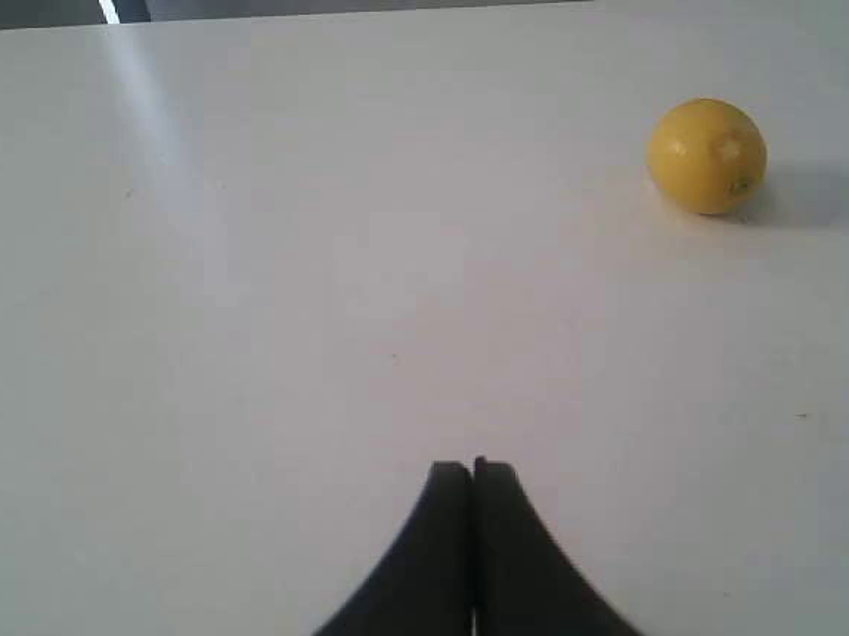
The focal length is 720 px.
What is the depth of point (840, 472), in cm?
27.9
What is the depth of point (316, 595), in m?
0.252
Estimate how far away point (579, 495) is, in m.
0.277
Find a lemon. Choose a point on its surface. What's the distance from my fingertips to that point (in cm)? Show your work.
Where the fingertips would meet: at (471, 515), depth ≈ 12.0 cm
Lemon: at (706, 155), depth ≈ 37.3 cm
Forward = object depth - fingertip depth = 37.3 - 12.0 = 25.3 cm
Right of the fingertips ≈ 12.4 cm
Down from the fingertips ≈ -11.7 cm
Straight-line distance = √(forward² + right² + down²) = √(25.3² + 12.4² + (-11.7)²) = 30.5 cm
